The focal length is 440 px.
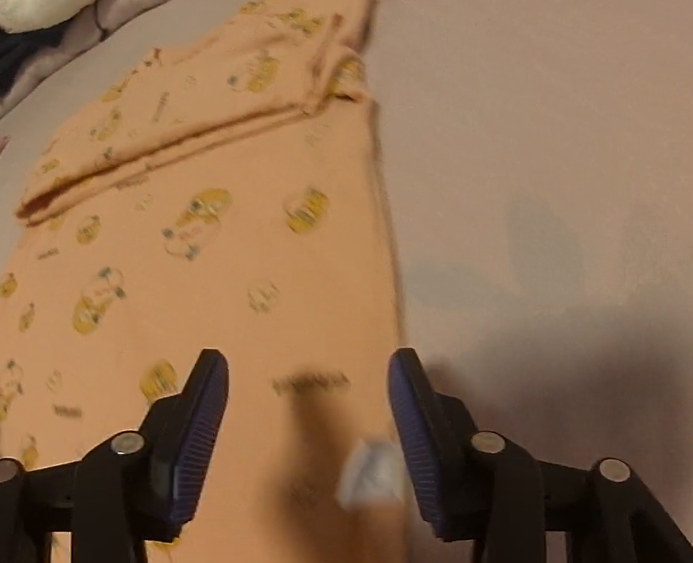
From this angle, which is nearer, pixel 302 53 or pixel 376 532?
pixel 376 532

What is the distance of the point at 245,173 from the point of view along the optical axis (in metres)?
0.175

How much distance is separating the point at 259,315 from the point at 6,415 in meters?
0.167

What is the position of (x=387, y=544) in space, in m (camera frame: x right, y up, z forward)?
(0.011, -0.064, 0.095)

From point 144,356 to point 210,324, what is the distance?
0.108 feet

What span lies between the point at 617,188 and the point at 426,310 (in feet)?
0.209

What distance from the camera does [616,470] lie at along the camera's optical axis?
6.8 centimetres

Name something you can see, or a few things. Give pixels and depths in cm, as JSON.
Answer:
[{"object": "small white label", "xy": [372, 472], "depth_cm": 10.5}]

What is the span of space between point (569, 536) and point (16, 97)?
848mm

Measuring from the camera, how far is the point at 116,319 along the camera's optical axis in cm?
16.9

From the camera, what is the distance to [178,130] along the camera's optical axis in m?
0.206

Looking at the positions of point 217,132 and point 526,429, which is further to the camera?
point 217,132

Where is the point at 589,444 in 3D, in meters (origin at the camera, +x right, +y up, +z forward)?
(0.056, -0.037, 0.086)

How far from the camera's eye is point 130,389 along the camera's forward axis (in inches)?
5.86

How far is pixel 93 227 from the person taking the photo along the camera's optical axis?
0.211 meters

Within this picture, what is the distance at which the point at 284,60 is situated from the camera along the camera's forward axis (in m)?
0.198

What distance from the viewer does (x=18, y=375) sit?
0.611 feet

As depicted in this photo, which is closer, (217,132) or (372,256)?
(372,256)
